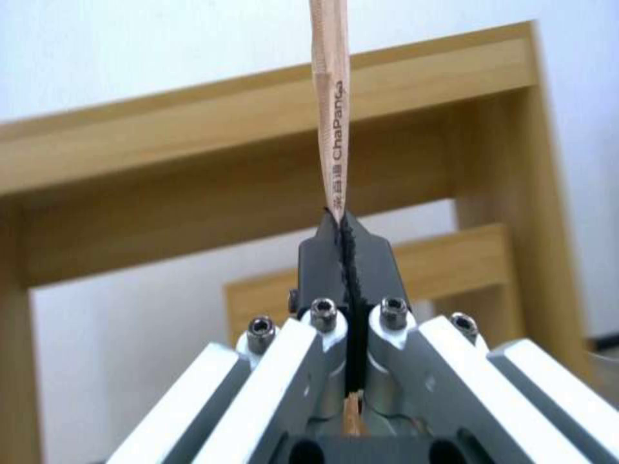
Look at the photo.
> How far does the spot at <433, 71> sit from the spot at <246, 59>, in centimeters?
Approximately 88.0 cm.
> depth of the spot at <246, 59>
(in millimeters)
Approximately 1282 mm.
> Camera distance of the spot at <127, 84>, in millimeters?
Approximately 1252 mm.
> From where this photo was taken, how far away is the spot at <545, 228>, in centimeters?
Approximately 64.8 cm.
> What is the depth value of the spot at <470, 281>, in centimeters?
Approximately 63.7 cm.
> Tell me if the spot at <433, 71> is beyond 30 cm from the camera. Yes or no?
Yes.
